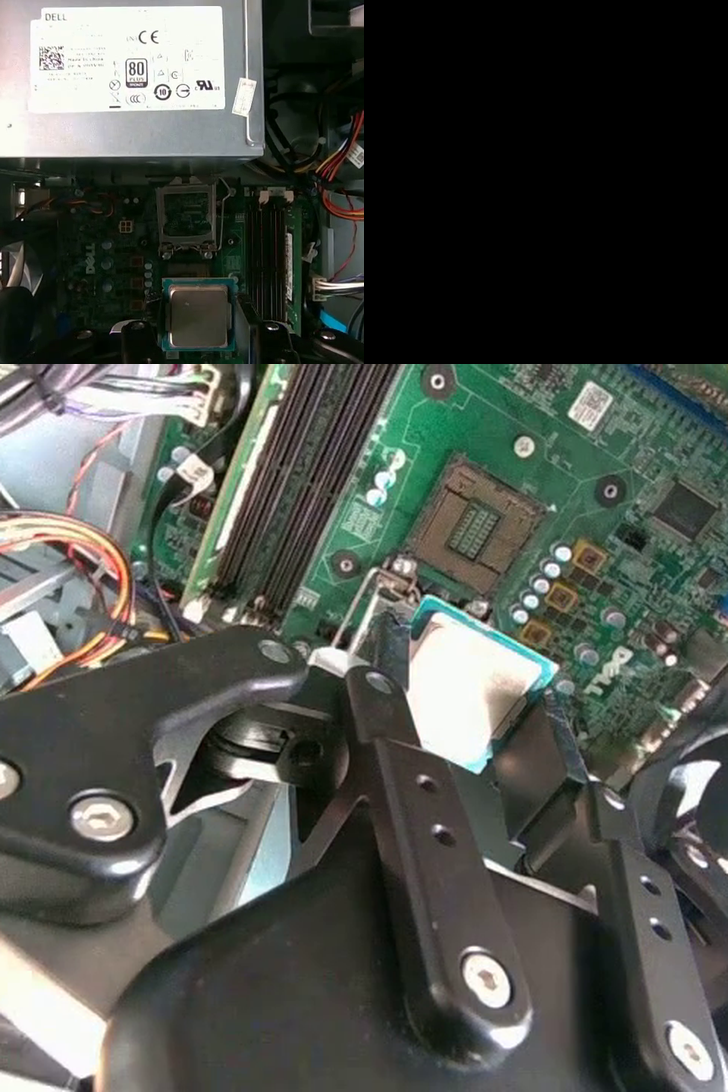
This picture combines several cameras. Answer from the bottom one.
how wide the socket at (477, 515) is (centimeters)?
~4.2 centimeters.
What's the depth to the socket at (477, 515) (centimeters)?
~23.2 centimeters.
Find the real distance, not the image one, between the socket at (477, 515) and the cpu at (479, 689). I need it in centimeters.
~11.0 centimeters.
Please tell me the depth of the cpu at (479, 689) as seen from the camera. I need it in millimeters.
~149 millimeters.
